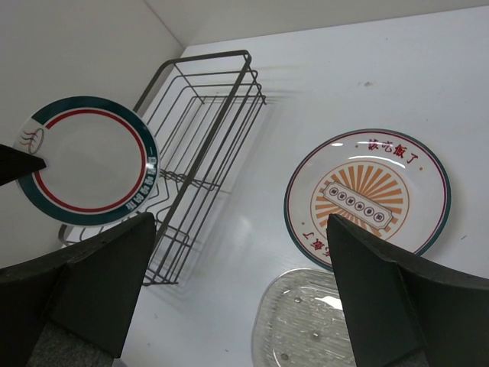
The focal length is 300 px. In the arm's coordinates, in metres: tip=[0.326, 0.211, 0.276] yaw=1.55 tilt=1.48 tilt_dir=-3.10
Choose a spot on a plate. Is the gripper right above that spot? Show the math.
Plate: pixel (377, 177)
Where the gripper would land: (363, 310)
Gap right in the picture ≈ 0.050 m
Gap up in the picture ≈ 0.156 m
Picture right, in the arm's axes = (cos(yaw), sin(yaw)) = (cos(1.55), sin(1.55)) = (0.021, 1.000)
Picture up, in the arm's axes = (-sin(yaw), cos(yaw)) = (-1.000, 0.021)
Move = gap right × picture right + gap up × picture up = 0.050 × (0.021, 1.000) + 0.156 × (-1.000, 0.021) = (-0.155, 0.053) m
New position = tip + move = (0.326, 0.211) + (-0.155, 0.053) = (0.171, 0.264) m
Distance to move = √((-0.155)² + 0.053²) = 0.164 m
Lined up (within 0.02 m)? 0.164 ≥ 0.02, so no
